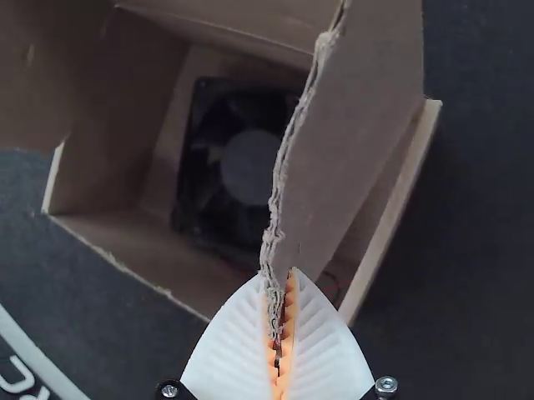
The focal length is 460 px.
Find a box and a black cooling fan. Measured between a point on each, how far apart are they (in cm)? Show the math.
Box: pixel (98, 74), depth ≈ 22.3 cm
Black cooling fan: pixel (238, 120), depth ≈ 26.0 cm
Offset in the image plane ≈ 7.8 cm
Depth offset = 26.0 - 22.3 = 3.7 cm
Total distance = sqrt(offset in the image plane^2 + depth offset^2) = sqrt(7.8^2 + 3.7^2) = 8.6 cm
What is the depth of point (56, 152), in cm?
22.2
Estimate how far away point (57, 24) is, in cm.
18.0
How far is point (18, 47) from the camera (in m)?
0.167
